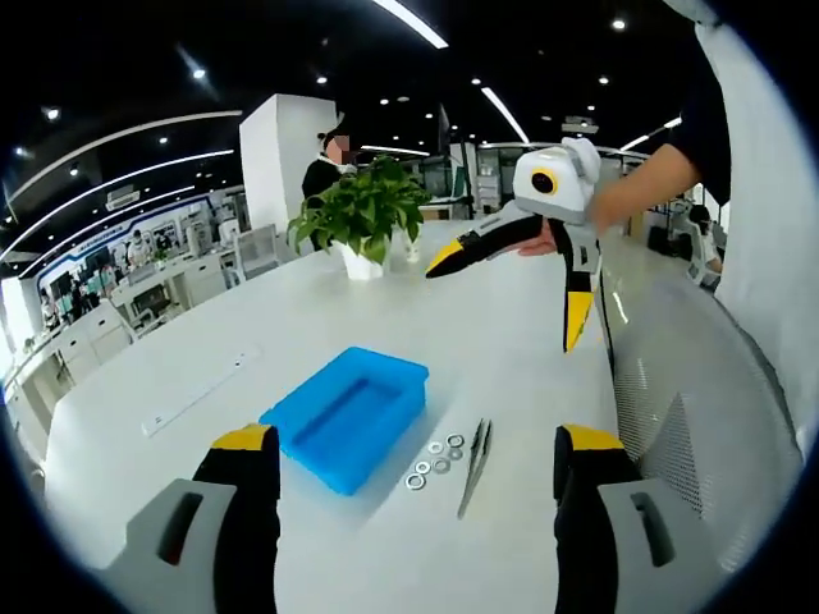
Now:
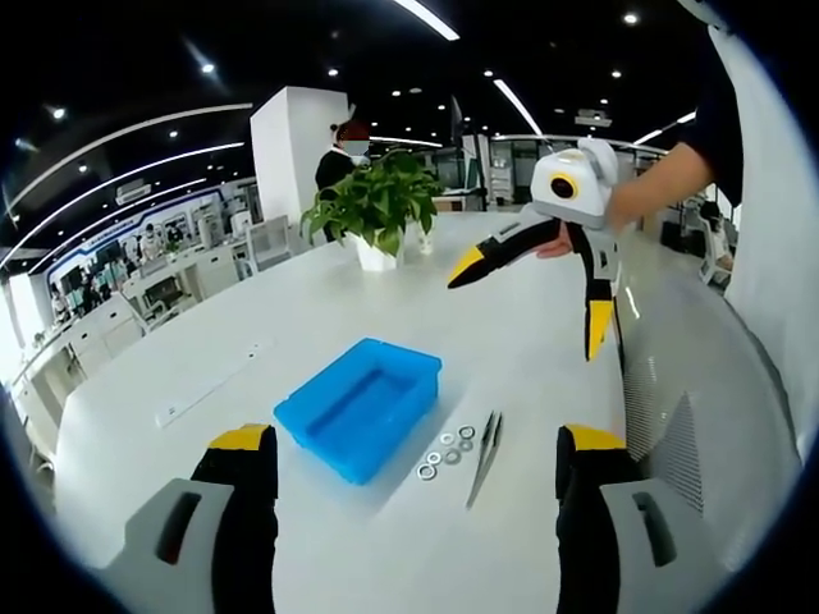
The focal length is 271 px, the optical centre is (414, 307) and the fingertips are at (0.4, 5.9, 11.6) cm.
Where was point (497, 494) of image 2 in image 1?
[488, 502]
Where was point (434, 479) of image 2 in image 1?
[423, 488]
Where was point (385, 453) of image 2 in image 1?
[373, 463]
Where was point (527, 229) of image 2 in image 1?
[508, 224]
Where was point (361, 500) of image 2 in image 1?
[350, 510]
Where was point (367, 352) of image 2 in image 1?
[353, 361]
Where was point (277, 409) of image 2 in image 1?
[262, 418]
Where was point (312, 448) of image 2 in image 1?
[299, 458]
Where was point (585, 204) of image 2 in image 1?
[566, 199]
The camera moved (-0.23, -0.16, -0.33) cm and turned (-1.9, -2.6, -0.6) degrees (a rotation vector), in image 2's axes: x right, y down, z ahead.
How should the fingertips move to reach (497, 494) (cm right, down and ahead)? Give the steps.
Match in image 1: (488, 502)
Lens distortion: too large to triangulate
Estimated depth ~ 19.5 cm
Right of the camera ~ 7.5 cm
Down from the camera ~ 17.0 cm
Offset = (right, down, depth) - fingertips = (7.5, 17.0, 19.5) - (0.4, 5.9, 11.6) = (7.1, 11.1, 7.9) cm
Would the fingertips close on that exact spot? no
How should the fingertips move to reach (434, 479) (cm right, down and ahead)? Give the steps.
Match in image 1: (423, 488)
Lens distortion: too large to triangulate
Estimated depth ~ 22.1 cm
Right of the camera ~ 1.9 cm
Down from the camera ~ 16.4 cm
Offset = (right, down, depth) - fingertips = (1.9, 16.4, 22.1) - (0.4, 5.9, 11.6) = (1.5, 10.5, 10.5) cm
Would the fingertips close on that exact spot? no
